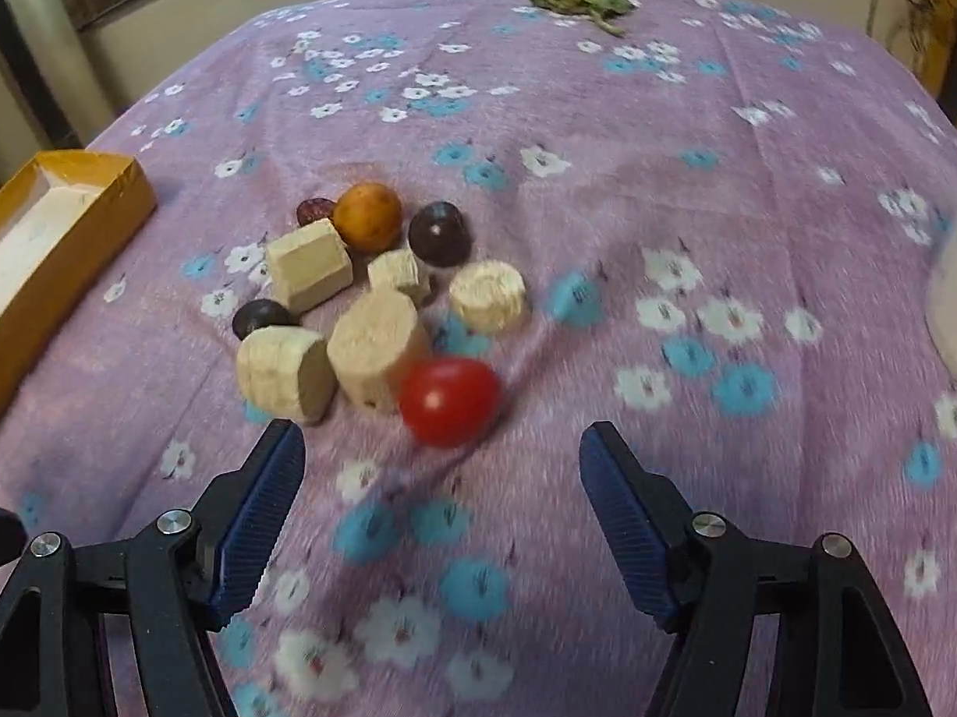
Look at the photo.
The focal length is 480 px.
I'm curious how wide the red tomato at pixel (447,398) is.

3.2 cm.

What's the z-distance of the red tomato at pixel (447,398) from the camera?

14.3 cm.

